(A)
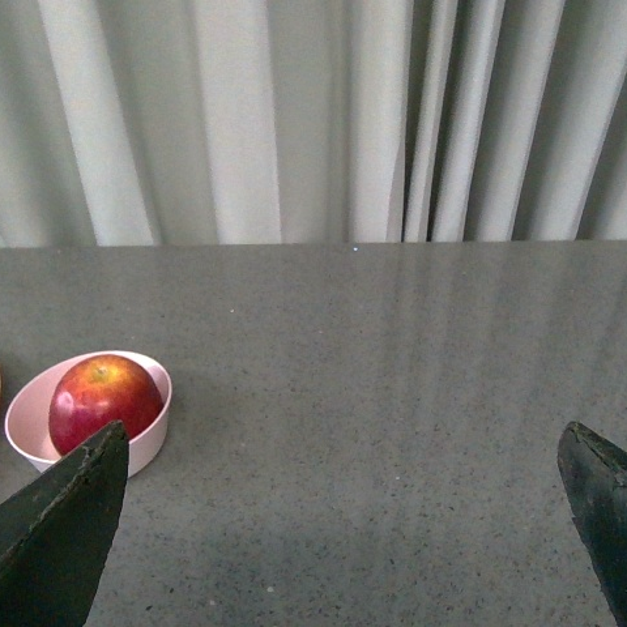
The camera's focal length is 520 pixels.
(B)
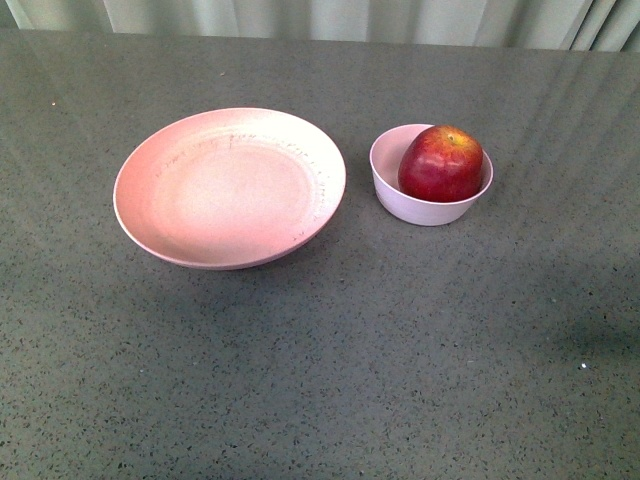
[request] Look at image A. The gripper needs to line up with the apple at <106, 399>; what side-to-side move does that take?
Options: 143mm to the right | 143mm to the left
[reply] 143mm to the left
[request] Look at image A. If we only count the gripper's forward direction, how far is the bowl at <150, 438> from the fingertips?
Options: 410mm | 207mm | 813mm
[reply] 207mm
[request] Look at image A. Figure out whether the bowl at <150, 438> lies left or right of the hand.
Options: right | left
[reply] left
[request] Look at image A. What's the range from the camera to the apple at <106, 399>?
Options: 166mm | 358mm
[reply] 358mm
